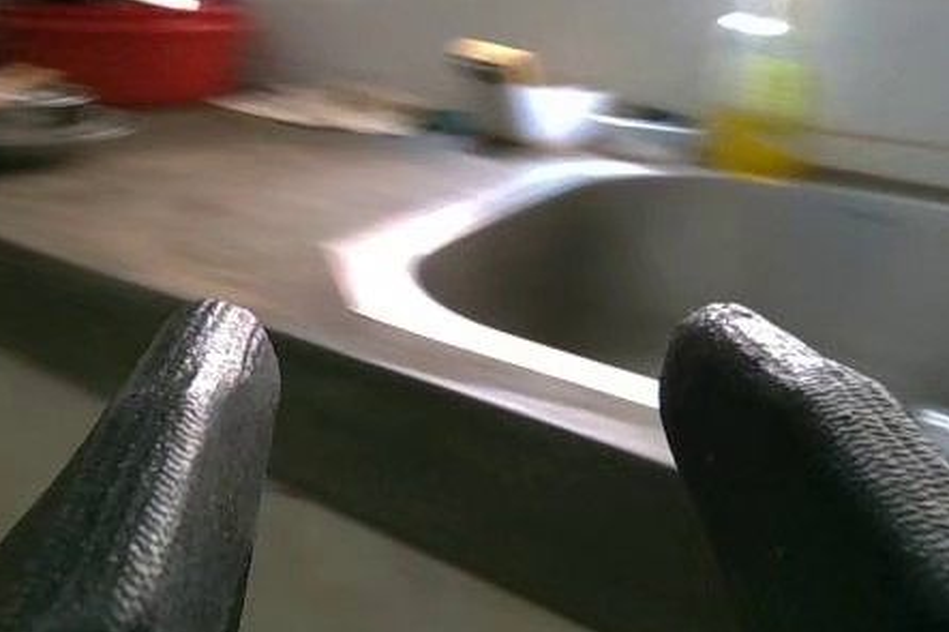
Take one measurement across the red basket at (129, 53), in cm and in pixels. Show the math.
Actual size ≈ 24.6 cm
Opposite edges: (6, 56), (241, 51)
Apparent size = sqrt((241 - 6)^2 + (56 - 51)^2) = 235 px
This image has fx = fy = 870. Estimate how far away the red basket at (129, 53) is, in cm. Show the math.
Depth = focal length * actual size / apparent size = 870 * 24.6 / 235 = 91.1 cm
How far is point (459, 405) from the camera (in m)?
0.326
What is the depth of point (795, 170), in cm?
75.2
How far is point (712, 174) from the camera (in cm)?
73.5
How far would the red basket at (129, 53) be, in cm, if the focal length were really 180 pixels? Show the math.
Depth = focal length * actual size / apparent size = 180 * 24.6 / 235 = 18.8 cm
